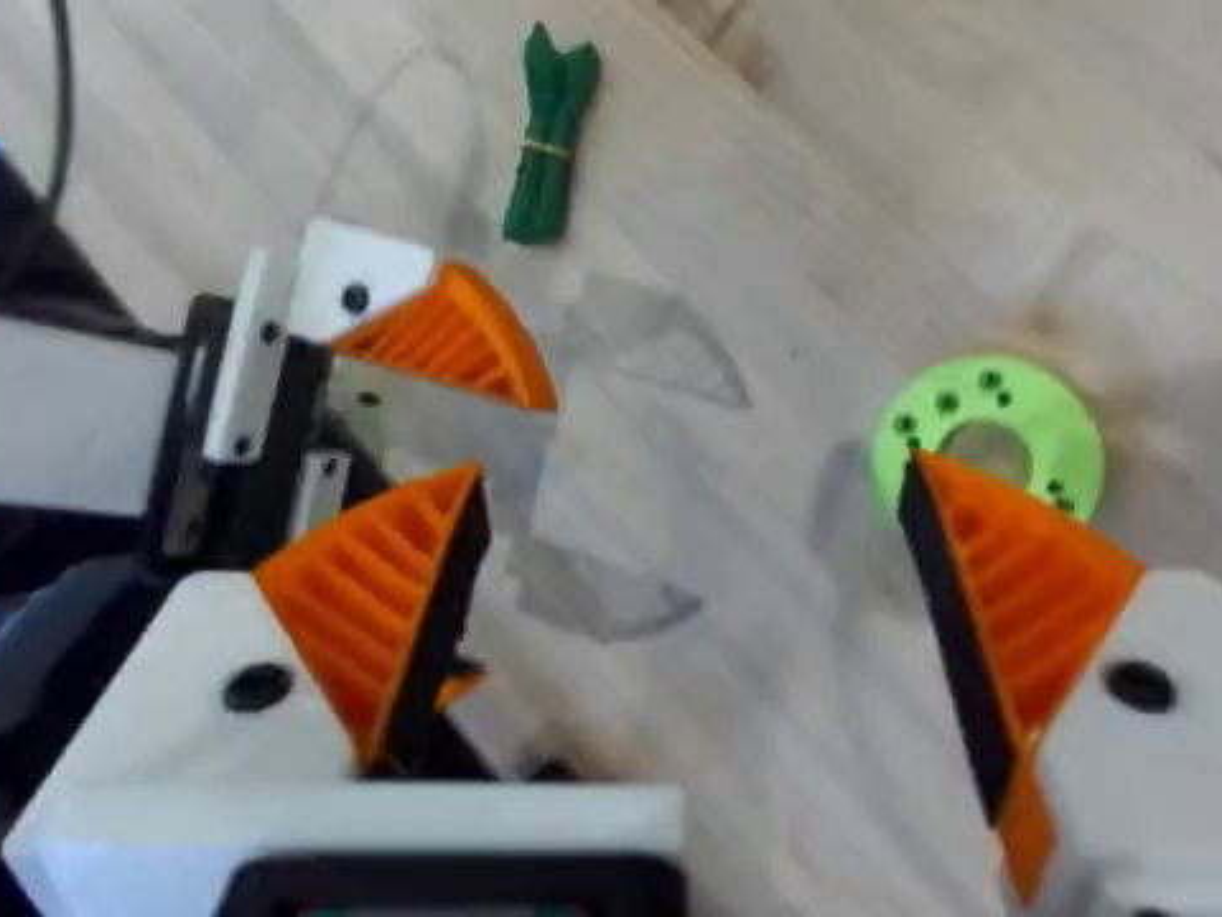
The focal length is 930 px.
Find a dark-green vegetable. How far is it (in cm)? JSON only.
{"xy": [551, 128], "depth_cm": 44.7}
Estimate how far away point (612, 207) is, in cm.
45.5
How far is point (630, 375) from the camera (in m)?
0.46
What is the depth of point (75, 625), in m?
0.49
